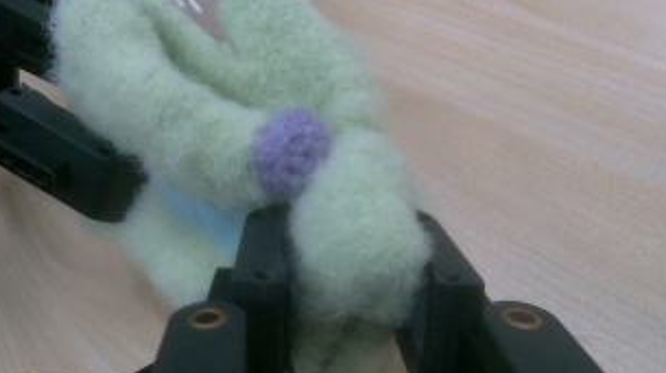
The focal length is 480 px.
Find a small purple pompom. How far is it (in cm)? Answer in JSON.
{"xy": [293, 138], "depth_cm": 9.3}
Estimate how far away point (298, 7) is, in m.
0.114
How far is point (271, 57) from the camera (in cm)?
11.3
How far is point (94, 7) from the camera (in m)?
0.096
